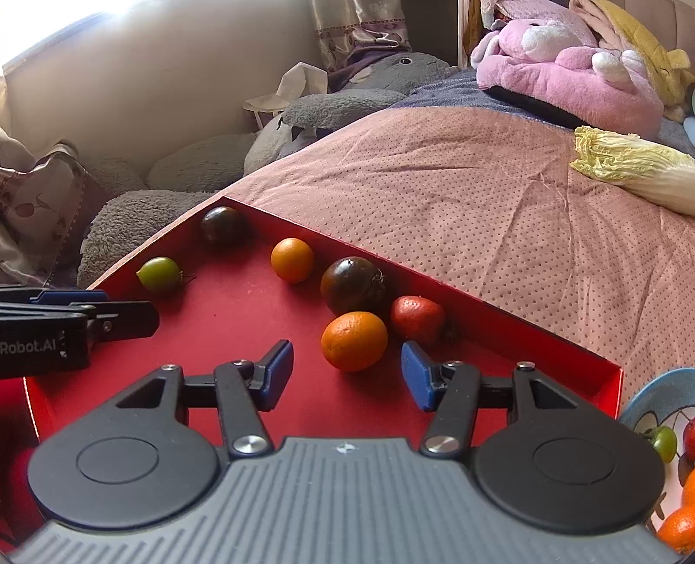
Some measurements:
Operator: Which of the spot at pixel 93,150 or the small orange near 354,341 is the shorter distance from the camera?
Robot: The closer one is the small orange near 354,341.
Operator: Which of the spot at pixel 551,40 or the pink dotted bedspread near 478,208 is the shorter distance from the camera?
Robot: The closer one is the pink dotted bedspread near 478,208.
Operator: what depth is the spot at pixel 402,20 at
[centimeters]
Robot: Roughly 108.4 centimeters.
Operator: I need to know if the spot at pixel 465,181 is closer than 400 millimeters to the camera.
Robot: Yes.
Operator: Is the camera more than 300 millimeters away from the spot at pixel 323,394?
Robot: No.
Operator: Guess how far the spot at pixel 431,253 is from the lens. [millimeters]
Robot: That's 246 millimeters.
